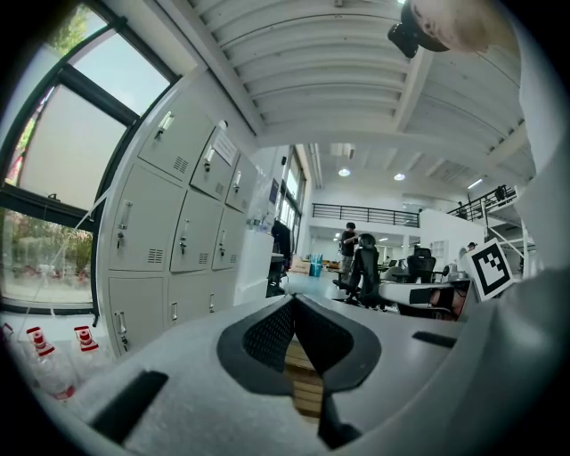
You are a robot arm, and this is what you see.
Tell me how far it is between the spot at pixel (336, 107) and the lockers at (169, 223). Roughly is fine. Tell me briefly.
About 2.1 m.
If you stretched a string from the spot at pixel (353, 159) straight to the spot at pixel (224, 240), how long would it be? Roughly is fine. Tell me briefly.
The distance is about 6.1 m.
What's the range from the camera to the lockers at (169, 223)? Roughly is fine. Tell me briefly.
0.5 m.
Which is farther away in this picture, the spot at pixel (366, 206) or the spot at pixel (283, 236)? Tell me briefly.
The spot at pixel (366, 206) is further away.
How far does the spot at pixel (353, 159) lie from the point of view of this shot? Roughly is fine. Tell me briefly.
Maybe 5.1 m.
